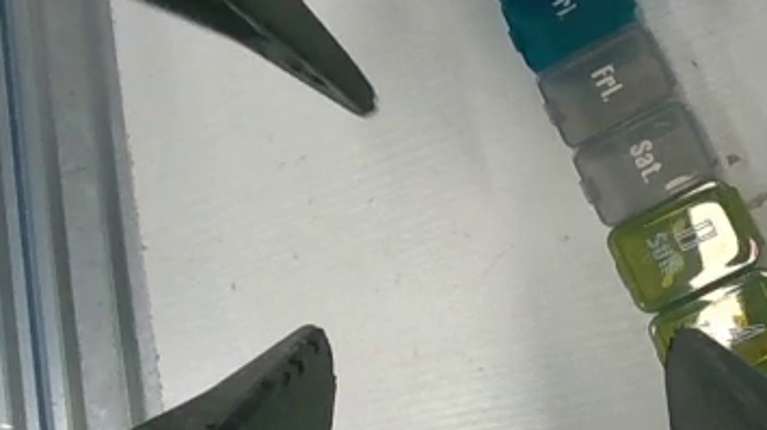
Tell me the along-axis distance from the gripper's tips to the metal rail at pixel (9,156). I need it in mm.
185 mm
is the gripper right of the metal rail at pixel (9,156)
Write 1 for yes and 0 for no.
1
